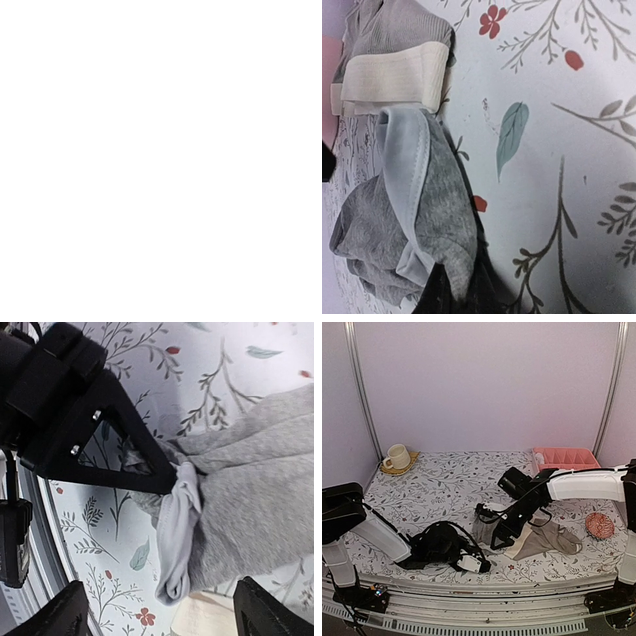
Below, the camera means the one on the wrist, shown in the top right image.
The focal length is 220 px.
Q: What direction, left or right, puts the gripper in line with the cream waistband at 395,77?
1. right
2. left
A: 2
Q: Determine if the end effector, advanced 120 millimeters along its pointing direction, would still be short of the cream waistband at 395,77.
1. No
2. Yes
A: 1
